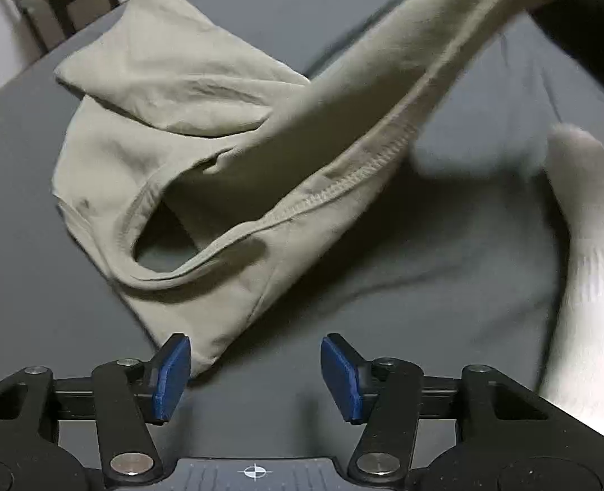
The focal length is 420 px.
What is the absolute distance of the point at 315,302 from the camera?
0.228 m

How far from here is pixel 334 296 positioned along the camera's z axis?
0.230m

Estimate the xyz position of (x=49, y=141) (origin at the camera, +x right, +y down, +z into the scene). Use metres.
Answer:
(-0.229, -0.097, 0.328)

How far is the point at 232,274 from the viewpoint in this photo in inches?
7.86

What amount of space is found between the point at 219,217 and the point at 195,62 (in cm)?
16.4

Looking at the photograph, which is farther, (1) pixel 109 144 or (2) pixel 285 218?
(1) pixel 109 144

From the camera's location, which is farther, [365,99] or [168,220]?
[168,220]

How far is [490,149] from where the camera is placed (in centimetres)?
27.9

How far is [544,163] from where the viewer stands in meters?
0.268

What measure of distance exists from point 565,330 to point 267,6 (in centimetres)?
41.8

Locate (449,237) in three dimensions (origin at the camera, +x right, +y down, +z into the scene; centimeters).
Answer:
(8.9, -0.5, 24.3)

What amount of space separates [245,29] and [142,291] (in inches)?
11.70

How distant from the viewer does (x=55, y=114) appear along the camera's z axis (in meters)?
0.349

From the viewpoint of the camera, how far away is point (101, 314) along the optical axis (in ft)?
0.769

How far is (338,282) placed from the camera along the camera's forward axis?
234 millimetres

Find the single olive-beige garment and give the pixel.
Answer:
(210, 143)

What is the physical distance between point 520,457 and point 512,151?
26.7 centimetres

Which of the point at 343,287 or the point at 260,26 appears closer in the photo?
the point at 343,287
